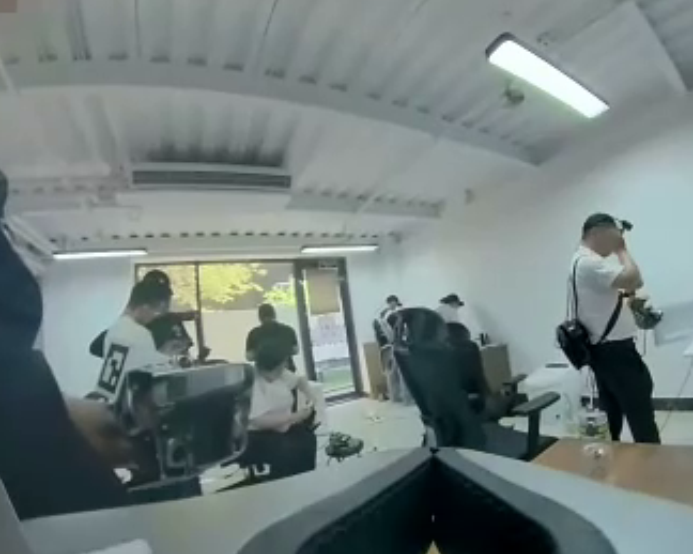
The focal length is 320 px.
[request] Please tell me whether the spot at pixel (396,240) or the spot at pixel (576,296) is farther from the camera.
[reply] the spot at pixel (396,240)
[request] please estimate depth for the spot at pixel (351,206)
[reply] 13.6 feet
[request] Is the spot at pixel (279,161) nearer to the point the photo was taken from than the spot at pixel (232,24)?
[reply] no
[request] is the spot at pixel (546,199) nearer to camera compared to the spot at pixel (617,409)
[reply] no
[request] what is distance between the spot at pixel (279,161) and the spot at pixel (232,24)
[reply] 5.2 feet
